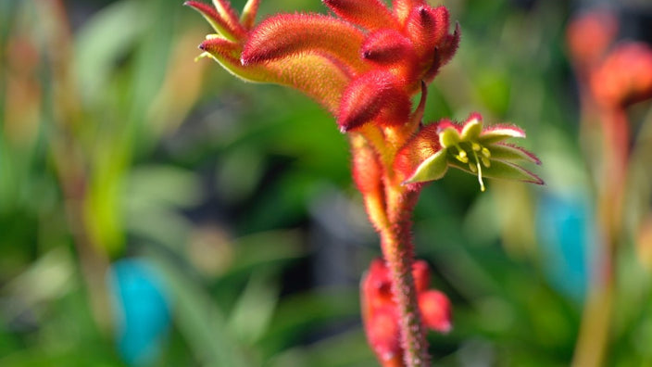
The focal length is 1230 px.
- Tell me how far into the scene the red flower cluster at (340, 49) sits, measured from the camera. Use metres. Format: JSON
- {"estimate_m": 0.272}
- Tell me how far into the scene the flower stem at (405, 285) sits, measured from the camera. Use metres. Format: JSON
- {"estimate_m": 0.269}
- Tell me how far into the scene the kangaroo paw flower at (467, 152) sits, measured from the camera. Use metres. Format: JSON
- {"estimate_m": 0.259}
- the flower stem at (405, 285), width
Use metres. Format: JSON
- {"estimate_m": 0.005}
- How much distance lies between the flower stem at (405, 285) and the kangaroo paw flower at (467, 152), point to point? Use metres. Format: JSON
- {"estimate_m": 0.034}
